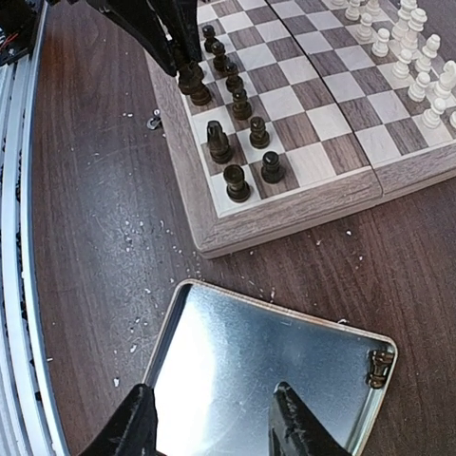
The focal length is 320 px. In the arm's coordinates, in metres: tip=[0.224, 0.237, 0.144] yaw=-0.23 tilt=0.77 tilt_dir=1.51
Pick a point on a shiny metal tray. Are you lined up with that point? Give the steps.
Shiny metal tray: at (227, 346)
Spot straight below the gripper: (242, 364)
Error right in the image: about -0.010 m
Error up in the image: about 0.013 m
Image right, in the arm's axes = (cos(yaw), sin(yaw)) = (cos(-0.23), sin(-0.23)) = (0.974, -0.228)
Image up, in the arm's axes = (-sin(yaw), cos(yaw)) = (0.228, 0.974)
Move = error right * image right + error up * image up = -0.010 * (0.974, -0.228) + 0.013 * (0.228, 0.974) = (-0.007, 0.015) m
Target = tip + move = (0.224, 0.237) + (-0.007, 0.015) = (0.217, 0.252) m
Distance to move = sqrt((-0.007)^2 + 0.015^2) = 0.017 m
Lined up (within 0.02 m)? 0.017 < 0.02, so yes
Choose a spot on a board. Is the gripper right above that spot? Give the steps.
Board: at (351, 142)
Spot straight below the gripper: (242, 364)
Error right in the image: about 0.096 m
Error up in the image: about 0.155 m
Image right, in the arm's axes = (cos(yaw), sin(yaw)) = (cos(-0.23), sin(-0.23)) = (0.974, -0.228)
Image up, in the arm's axes = (-sin(yaw), cos(yaw)) = (0.228, 0.974)
Move = error right * image right + error up * image up = 0.096 * (0.974, -0.228) + 0.155 * (0.228, 0.974) = (0.129, 0.129) m
Target = tip + move = (0.224, 0.237) + (0.129, 0.129) = (0.353, 0.366) m
Distance to move = sqrt(0.129^2 + 0.129^2) = 0.182 m
Lined up (within 0.02 m)? 0.182 >= 0.02, so no
